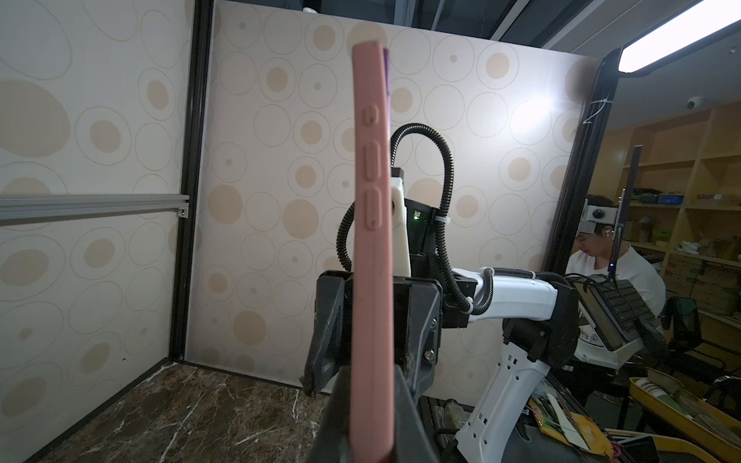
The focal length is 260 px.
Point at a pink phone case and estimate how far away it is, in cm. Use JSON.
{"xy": [371, 378], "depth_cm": 6.4}
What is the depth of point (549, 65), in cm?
64.8
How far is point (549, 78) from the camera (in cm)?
65.2
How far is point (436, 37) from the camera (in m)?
0.661
